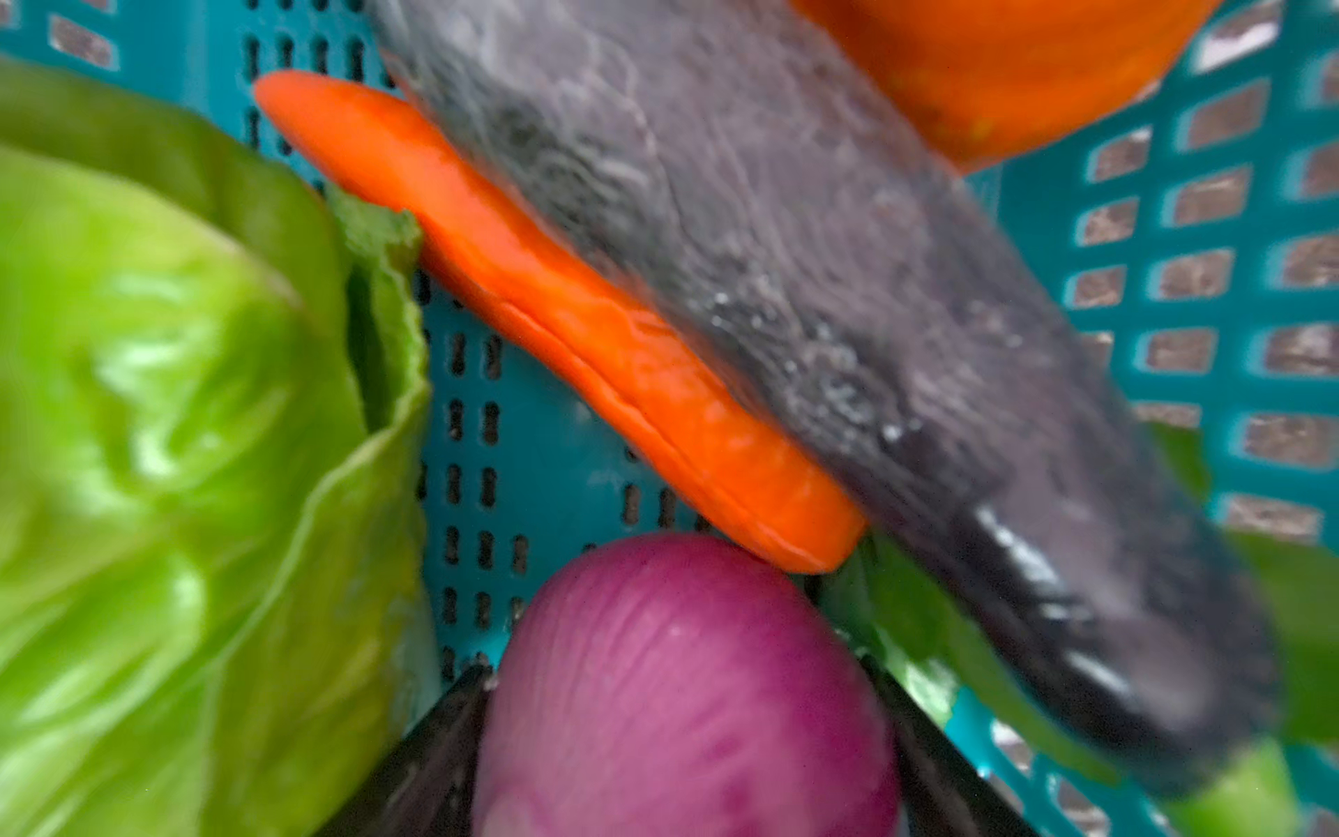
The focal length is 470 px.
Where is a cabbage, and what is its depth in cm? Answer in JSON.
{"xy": [220, 660], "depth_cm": 4.6}
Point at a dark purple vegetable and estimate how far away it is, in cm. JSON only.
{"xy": [681, 129], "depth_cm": 4.6}
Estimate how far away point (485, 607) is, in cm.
12.3
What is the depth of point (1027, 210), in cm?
9.8
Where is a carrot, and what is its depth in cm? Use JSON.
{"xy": [722, 457], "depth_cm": 7.6}
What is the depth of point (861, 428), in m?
0.046
